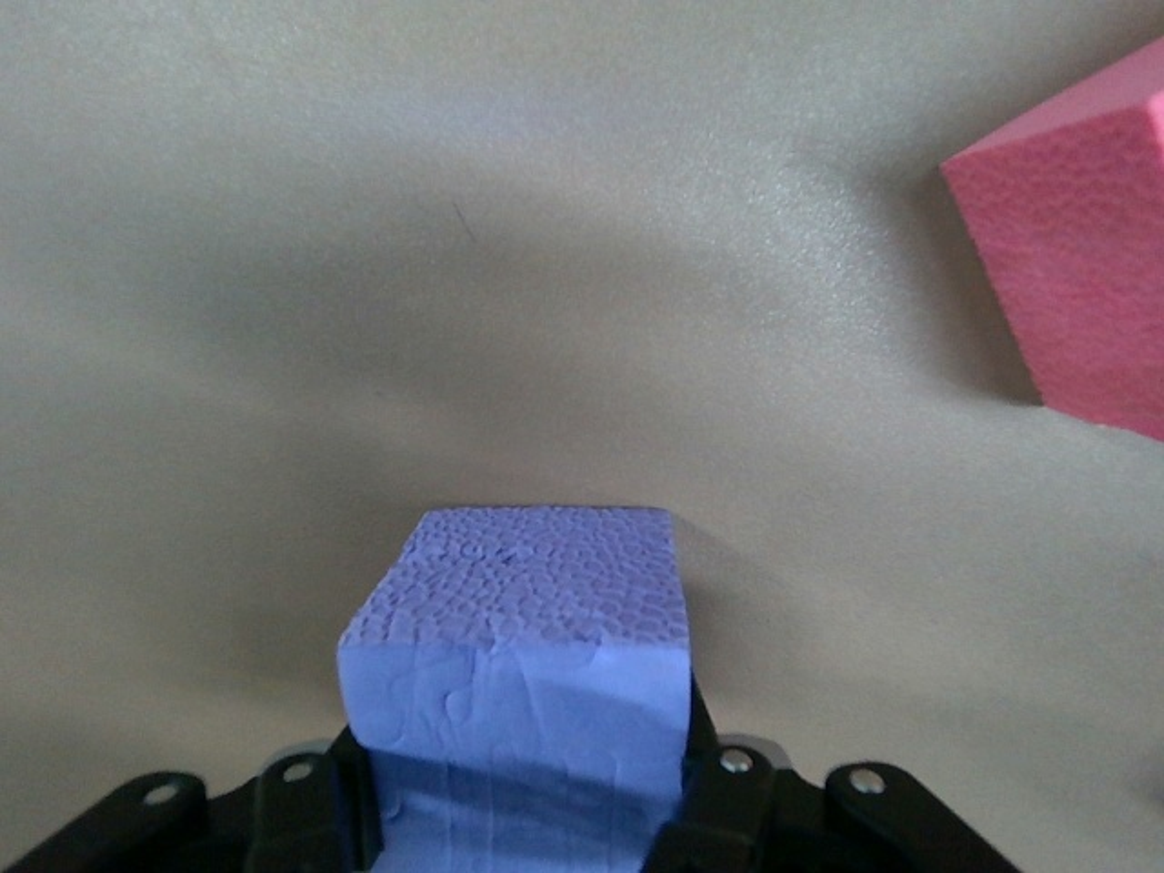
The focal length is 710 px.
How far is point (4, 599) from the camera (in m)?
0.18
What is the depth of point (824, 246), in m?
0.15
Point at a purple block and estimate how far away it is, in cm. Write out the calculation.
Position in the image: (515, 659)
Edge pixels: (342, 689), (688, 689)
Apparent span = 688 - 342 = 346 px
Actual span ≈ 5.4 cm
Depth = focal length · actual span / apparent span = 710 · 5.4 / 346 = 11.1 cm
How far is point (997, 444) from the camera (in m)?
0.15
